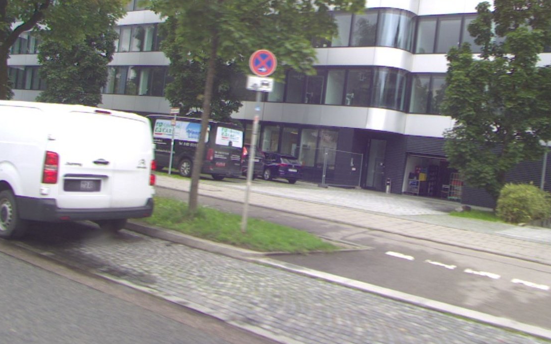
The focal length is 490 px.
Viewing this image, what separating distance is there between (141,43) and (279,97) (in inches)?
524

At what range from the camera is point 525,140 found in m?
17.9

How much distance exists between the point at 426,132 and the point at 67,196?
22.7 metres

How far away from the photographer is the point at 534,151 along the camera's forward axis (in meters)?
17.6

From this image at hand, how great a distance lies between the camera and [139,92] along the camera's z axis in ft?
129

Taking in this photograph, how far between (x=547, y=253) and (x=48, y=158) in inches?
348

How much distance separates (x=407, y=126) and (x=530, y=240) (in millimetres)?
17303

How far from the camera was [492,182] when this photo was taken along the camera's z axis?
1767cm

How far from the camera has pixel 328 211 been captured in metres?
12.4

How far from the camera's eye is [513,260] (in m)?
8.24

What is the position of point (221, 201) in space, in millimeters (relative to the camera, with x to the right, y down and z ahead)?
(-1309, 698, 12448)

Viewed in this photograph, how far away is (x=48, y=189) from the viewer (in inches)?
268

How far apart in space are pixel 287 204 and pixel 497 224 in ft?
21.6

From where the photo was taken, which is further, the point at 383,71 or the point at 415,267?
the point at 383,71

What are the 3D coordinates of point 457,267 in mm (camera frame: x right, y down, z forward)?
(2877, 1453, 7594)

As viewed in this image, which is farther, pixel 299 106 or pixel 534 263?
pixel 299 106

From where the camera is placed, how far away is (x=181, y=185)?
1533 centimetres

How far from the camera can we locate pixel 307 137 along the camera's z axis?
30141 mm

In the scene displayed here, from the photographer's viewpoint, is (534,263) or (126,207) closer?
(126,207)

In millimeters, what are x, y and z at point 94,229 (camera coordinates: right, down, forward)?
(-2999, 922, 8608)

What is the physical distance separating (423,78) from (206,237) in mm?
23419

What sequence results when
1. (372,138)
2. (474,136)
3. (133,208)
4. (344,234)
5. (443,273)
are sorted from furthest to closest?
(372,138), (474,136), (344,234), (133,208), (443,273)

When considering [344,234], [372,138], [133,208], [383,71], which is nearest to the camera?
[133,208]
